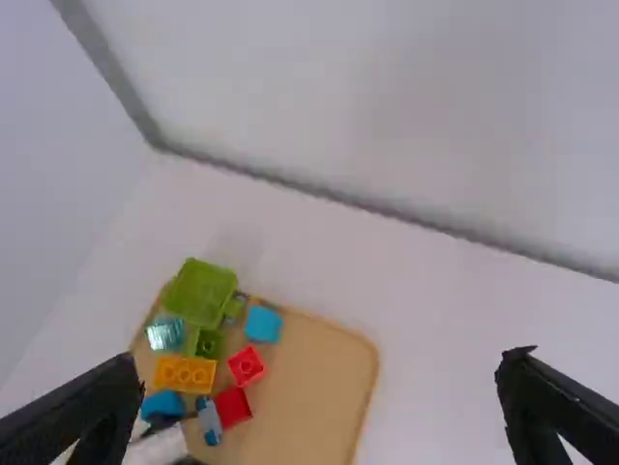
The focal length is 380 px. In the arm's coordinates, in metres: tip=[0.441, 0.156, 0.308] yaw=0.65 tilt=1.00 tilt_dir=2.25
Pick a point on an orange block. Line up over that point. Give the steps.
Orange block: pixel (177, 373)
Spot straight below the gripper: (336, 439)
Offset right in the picture ~ -0.167 m
Offset up in the picture ~ 0.061 m
Picture right, in the arm's axes = (cos(yaw), sin(yaw)) = (cos(0.65), sin(0.65)) = (0.796, 0.605)
Picture up, in the arm's axes = (-sin(yaw), cos(yaw)) = (-0.605, 0.796)
Move = offset right * picture right + offset up * picture up = -0.167 * (0.796, 0.605) + 0.061 * (-0.605, 0.796) = (-0.170, -0.052) m
New position = tip + move = (0.441, 0.156) + (-0.170, -0.052) = (0.271, 0.104) m
Length of the move = sqrt((-0.170)**2 + (-0.052)**2) = 0.178 m
Already lined up (within 0.02 m)? 0.178 >= 0.02, so no
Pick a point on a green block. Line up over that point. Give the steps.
Green block: pixel (203, 288)
Spot straight below the gripper: (336, 439)
Offset right in the picture ~ -0.143 m
Offset up in the picture ~ 0.148 m
Picture right, in the arm's axes = (cos(yaw), sin(yaw)) = (cos(0.65), sin(0.65)) = (0.796, 0.605)
Picture up, in the arm's axes = (-sin(yaw), cos(yaw)) = (-0.605, 0.796)
Move = offset right * picture right + offset up * picture up = -0.143 * (0.796, 0.605) + 0.148 * (-0.605, 0.796) = (-0.203, 0.031) m
New position = tip + move = (0.441, 0.156) + (-0.203, 0.031) = (0.238, 0.187) m
Length of the move = sqrt((-0.203)**2 + 0.031**2) = 0.205 m
Already lined up (within 0.02 m)? 0.205 >= 0.02, so no
